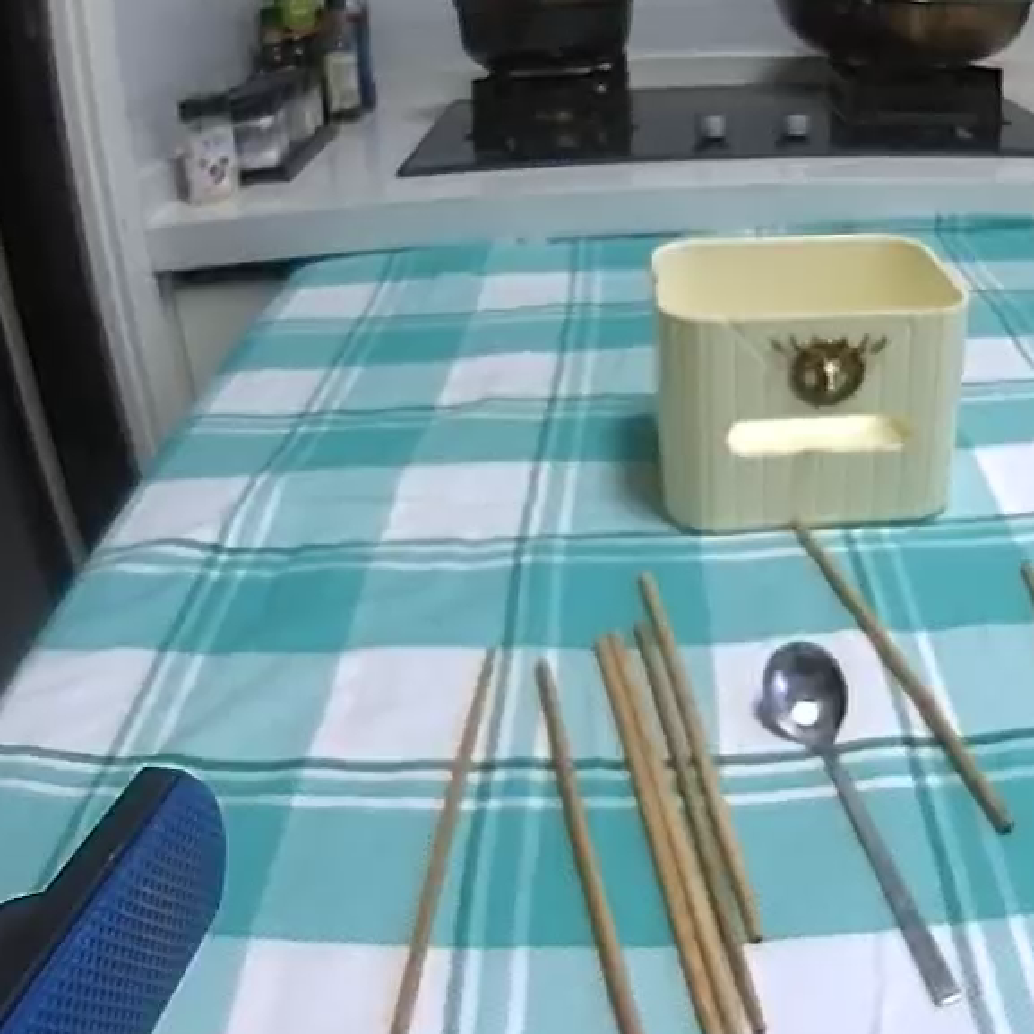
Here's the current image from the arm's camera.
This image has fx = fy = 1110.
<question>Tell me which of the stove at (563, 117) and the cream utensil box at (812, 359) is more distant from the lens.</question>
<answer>stove</answer>
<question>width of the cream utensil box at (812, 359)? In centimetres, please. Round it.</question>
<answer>15</answer>
